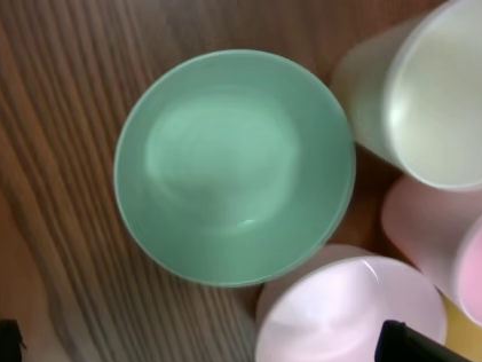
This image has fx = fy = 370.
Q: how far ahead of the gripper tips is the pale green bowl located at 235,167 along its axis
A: About 0.153 m
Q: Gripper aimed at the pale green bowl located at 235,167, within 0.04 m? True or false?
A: True
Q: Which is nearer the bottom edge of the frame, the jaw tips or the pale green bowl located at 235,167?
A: The jaw tips
